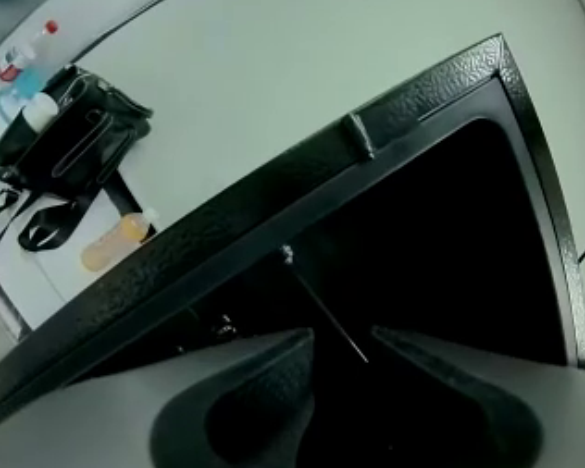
Query: What's the distance from my viewpoint to the point at (298, 87)? Use a full sentence.
Result: Measured from the camera, the point at (298, 87) is 28.0 inches away.
Query: Quick check: how far is the point at (108, 352) from the point at (547, 185)? Use a full sentence.
Result: From the point at (108, 352) to the point at (547, 185) it is 10.7 inches.
Query: Okay, the point at (539, 104) versus the point at (184, 243): which one's closer to the camera? Use a full sentence.
Result: Checking the point at (539, 104) against the point at (184, 243), the one with less depth is the point at (184, 243).
